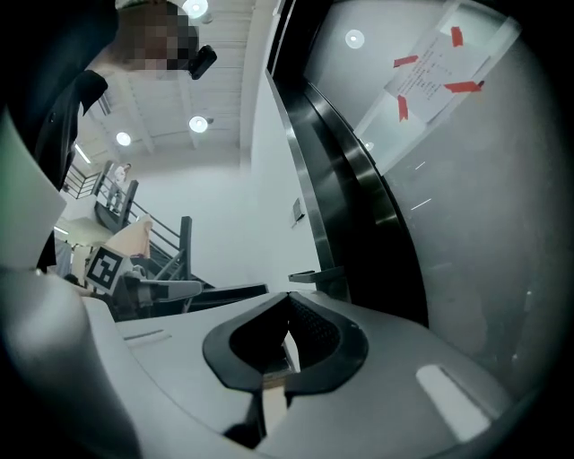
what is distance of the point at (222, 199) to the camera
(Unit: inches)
149 inches.
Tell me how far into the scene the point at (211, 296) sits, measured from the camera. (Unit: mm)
1819 millimetres.
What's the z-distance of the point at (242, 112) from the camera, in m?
3.18 metres.
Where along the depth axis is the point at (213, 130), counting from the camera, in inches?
155 inches.
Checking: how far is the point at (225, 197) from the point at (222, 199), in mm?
99 millimetres.
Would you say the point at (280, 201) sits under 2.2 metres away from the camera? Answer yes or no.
Yes.
